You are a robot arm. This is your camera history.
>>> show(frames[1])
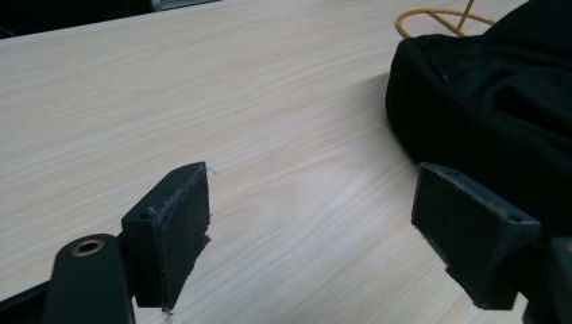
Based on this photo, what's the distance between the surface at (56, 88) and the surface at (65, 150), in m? 0.092 m
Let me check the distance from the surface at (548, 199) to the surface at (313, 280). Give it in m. 0.134 m
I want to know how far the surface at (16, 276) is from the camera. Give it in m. 0.148 m
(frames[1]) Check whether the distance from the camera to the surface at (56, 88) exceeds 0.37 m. no
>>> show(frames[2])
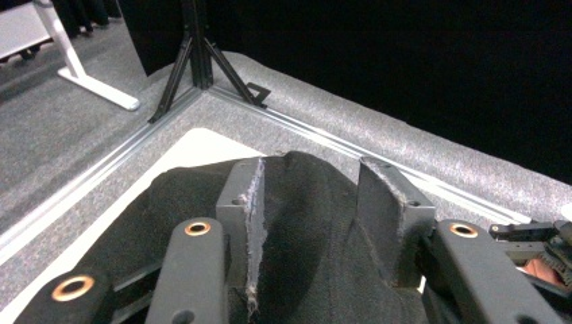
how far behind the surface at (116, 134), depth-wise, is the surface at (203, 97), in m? 0.233 m
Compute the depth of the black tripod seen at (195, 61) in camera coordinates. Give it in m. 1.502 m
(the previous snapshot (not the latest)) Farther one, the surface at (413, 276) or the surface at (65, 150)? the surface at (65, 150)
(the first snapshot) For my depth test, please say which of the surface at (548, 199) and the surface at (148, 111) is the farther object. the surface at (148, 111)
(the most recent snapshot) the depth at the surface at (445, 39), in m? 1.031 m
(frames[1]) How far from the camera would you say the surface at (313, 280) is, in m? 0.155 m
